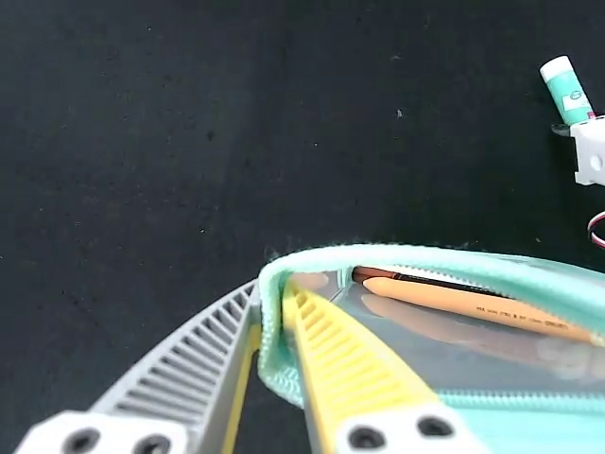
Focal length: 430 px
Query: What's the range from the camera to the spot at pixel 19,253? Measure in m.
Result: Around 0.314 meters
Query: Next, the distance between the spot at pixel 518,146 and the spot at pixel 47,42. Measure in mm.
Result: Around 382 millimeters
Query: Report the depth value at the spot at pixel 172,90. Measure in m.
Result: Around 0.340 meters
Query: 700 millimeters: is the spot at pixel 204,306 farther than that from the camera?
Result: No
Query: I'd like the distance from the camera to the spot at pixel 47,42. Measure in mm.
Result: Around 348 millimeters
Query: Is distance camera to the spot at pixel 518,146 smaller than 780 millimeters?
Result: Yes
